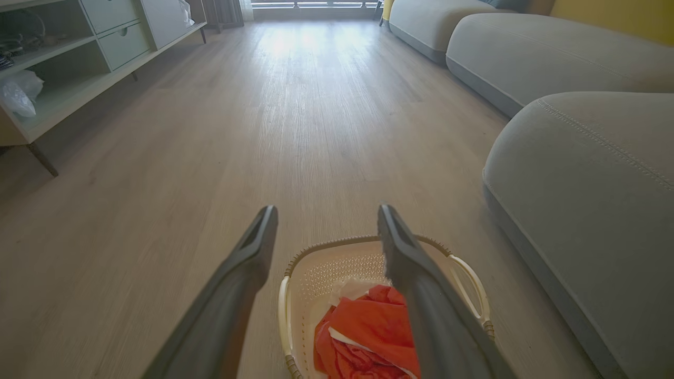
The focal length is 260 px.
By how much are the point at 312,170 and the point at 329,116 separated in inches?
15.92

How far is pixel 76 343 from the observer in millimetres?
481

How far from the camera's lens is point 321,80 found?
1536 millimetres

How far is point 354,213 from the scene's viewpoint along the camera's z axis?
28.90 inches

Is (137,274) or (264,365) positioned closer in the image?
(264,365)

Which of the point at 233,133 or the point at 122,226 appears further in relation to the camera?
the point at 233,133

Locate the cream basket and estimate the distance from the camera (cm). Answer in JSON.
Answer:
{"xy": [321, 273], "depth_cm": 49.4}

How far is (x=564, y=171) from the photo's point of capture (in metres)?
0.443

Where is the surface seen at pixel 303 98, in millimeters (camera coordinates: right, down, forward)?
(-162, -433, 1341)

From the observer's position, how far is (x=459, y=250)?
0.638m

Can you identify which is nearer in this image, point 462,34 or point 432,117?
point 432,117

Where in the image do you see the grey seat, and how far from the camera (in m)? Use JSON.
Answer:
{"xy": [589, 185], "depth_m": 0.399}

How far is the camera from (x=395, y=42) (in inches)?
88.62

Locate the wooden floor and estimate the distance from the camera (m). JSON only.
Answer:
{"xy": [295, 116], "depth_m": 1.191}

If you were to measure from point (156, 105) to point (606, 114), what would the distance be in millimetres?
1649

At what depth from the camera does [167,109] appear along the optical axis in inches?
49.39

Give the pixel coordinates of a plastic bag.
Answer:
(18, 92)

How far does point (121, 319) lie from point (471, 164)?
1072 mm

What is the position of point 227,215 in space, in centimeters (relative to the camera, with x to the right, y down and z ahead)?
(-30.3, 9.4, 73.4)

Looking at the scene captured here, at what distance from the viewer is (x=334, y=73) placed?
63.96 inches

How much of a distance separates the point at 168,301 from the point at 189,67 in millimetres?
1723
